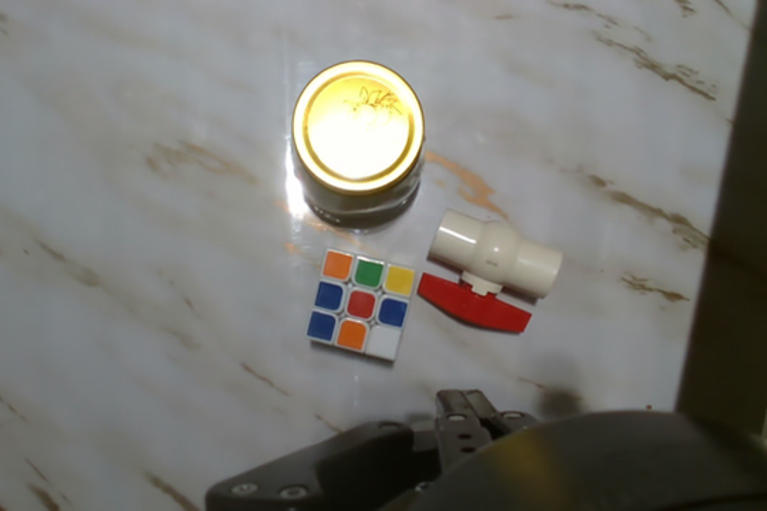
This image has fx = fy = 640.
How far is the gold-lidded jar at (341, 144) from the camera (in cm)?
34.0
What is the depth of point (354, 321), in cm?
37.0
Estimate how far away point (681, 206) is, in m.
0.425
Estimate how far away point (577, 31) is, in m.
0.431
